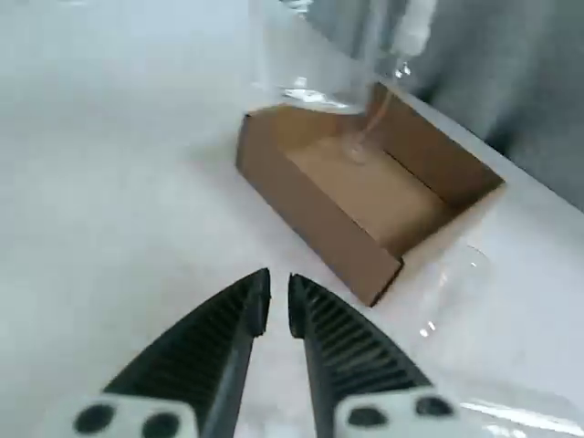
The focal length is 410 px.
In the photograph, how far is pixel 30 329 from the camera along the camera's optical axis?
0.21 m

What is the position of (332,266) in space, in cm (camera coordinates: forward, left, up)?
(29.2, -2.3, -3.4)

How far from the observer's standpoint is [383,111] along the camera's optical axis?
1.246ft

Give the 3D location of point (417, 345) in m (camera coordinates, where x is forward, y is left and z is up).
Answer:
(0.272, -0.077, -0.083)

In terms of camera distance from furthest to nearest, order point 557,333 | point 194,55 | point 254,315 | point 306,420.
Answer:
1. point 194,55
2. point 557,333
3. point 306,420
4. point 254,315

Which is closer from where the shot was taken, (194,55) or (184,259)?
(184,259)

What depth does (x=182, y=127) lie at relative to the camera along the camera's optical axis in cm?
35.5

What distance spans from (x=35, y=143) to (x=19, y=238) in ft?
0.29

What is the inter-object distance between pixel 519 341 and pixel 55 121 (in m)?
0.38

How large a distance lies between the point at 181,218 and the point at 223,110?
0.14 meters

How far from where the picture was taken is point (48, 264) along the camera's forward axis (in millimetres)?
242

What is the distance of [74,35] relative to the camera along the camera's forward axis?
0.39 metres

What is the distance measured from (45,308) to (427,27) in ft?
0.98

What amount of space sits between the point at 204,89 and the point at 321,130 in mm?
121

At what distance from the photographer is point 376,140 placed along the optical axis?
0.40m

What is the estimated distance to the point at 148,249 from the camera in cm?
26.6

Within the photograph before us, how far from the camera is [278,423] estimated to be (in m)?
0.22

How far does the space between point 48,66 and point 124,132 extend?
0.10 m

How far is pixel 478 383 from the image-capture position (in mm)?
264

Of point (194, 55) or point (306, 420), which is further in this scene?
point (194, 55)

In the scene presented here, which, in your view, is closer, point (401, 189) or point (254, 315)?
point (254, 315)

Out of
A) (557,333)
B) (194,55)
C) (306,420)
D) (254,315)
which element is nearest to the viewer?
(254,315)

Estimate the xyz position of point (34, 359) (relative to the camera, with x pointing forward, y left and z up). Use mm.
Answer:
(206, 133, -70)
